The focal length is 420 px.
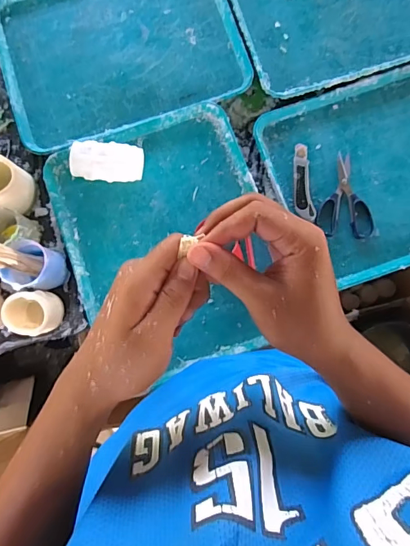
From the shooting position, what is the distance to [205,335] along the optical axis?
0.725 m

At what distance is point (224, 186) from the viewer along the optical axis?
0.744m

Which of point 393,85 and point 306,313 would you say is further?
point 393,85

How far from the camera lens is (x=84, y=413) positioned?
0.310 meters

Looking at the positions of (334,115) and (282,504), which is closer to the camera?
(282,504)

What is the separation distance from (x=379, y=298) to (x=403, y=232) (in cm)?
60.7

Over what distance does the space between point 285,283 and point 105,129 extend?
1.909 feet

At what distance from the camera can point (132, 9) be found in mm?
761

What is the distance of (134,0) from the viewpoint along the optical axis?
76.4 cm

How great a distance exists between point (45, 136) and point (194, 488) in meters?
0.668

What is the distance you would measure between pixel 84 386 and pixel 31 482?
77 mm

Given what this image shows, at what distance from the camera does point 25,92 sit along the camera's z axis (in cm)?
75.4

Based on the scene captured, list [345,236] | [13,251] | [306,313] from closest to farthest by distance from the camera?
[306,313], [13,251], [345,236]

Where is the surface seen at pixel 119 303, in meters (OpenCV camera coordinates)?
(-0.059, 0.020, 0.297)

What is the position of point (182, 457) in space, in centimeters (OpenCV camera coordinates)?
(-1.7, 14.1, 34.2)

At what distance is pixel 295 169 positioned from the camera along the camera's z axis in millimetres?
732

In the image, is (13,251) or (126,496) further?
(13,251)

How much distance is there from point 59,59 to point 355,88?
55.8 centimetres

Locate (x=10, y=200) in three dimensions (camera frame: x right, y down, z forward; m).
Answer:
(-0.309, -0.118, 0.663)

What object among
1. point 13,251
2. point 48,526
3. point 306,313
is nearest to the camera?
point 306,313

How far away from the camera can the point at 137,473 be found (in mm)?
344

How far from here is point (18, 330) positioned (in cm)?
65.5

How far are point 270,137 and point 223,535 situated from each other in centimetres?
64.6
